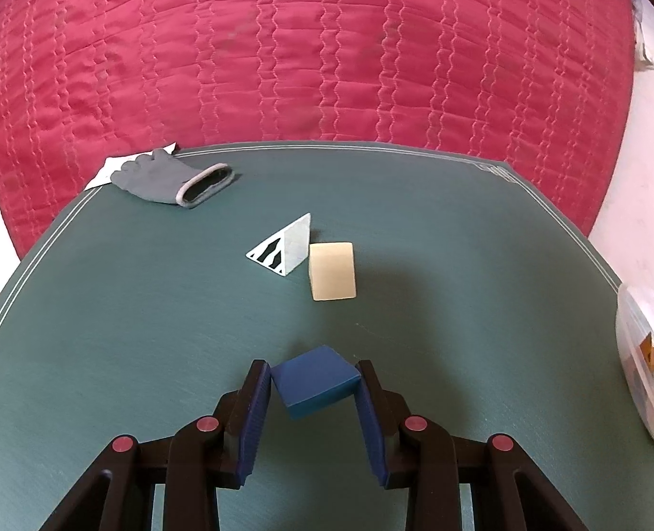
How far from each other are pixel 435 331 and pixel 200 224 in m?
0.23

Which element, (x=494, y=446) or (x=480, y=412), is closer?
(x=494, y=446)

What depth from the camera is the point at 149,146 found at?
42.5 cm

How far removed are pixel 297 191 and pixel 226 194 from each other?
0.08 m

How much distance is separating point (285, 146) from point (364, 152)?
0.12 m

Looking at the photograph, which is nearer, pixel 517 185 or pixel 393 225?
pixel 393 225

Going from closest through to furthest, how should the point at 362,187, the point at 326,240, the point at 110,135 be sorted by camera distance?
1. the point at 326,240
2. the point at 362,187
3. the point at 110,135

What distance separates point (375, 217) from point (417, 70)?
1.111ft

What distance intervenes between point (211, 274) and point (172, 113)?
0.37 meters

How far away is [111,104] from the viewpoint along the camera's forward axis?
1.182 ft

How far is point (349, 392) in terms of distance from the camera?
0.342ft

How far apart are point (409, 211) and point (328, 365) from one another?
23.4cm

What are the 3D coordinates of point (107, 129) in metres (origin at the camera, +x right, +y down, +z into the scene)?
(-0.391, -0.260, 0.385)

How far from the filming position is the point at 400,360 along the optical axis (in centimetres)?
16.8

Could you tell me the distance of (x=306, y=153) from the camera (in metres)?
0.42

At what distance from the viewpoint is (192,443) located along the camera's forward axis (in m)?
0.06

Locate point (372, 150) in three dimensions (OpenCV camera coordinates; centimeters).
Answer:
(7.4, -18.7, 45.1)

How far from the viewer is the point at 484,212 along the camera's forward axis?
1.072ft

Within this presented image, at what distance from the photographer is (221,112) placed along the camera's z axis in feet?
1.39

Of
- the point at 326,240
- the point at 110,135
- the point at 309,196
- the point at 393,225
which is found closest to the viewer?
the point at 326,240

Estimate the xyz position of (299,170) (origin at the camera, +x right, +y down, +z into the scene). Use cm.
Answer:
(-3.4, -12.4, 36.9)

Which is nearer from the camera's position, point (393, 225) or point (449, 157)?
point (393, 225)

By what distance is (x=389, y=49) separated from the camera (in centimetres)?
39.0
